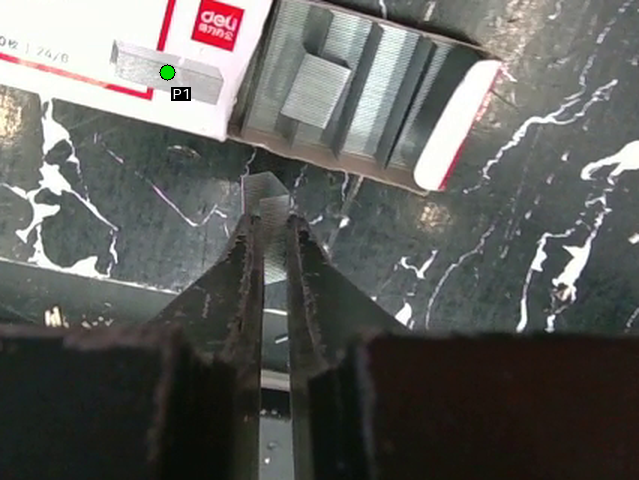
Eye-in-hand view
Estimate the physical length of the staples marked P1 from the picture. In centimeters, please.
2.6 centimeters.
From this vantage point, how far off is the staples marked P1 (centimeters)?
13.6 centimeters.
